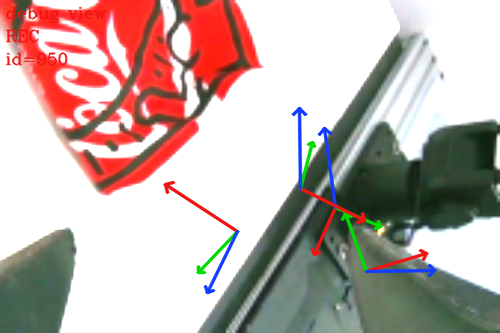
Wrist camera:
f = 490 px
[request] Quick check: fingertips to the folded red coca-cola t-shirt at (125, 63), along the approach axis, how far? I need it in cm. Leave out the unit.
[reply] 17.5
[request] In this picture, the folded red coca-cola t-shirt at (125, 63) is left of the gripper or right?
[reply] left
